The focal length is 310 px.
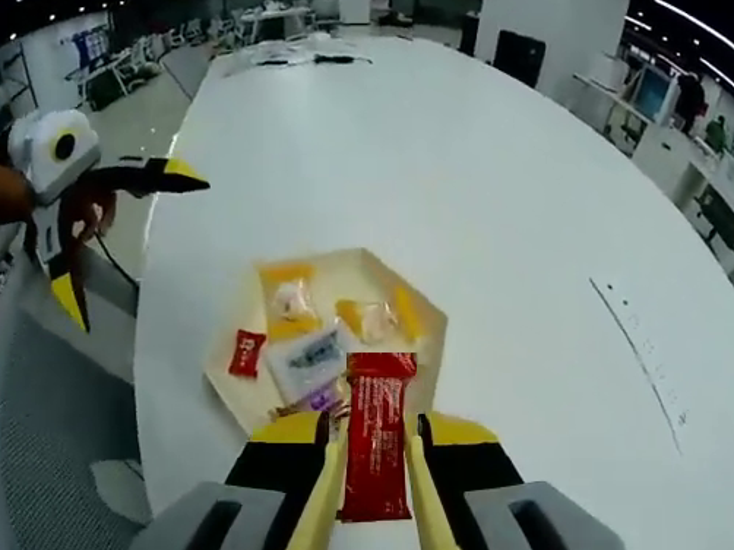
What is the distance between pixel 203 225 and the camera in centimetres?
38.0

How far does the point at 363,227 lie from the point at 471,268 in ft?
0.466

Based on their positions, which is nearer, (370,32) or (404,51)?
(404,51)

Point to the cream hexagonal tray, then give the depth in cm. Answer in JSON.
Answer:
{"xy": [385, 271], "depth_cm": 30.7}

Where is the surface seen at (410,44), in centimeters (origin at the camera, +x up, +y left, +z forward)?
(114.9, -20.4, 121.7)

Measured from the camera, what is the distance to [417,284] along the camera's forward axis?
334mm

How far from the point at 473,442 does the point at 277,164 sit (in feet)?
1.595

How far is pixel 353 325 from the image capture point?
27.9 centimetres

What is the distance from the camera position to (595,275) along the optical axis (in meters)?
0.353

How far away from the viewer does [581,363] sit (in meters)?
0.275

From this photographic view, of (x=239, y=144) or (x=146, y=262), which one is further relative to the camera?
(x=239, y=144)

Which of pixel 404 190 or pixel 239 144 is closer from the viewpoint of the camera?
pixel 404 190

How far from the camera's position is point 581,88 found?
5.835 ft

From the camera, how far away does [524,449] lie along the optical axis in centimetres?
22.4

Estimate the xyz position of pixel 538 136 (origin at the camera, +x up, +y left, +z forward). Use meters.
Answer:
(0.336, -0.412, 0.610)

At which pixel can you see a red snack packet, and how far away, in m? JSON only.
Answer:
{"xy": [379, 432], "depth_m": 0.125}

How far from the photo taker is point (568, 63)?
1695 millimetres

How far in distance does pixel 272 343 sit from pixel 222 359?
0.164 ft

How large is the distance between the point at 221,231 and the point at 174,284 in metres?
0.095
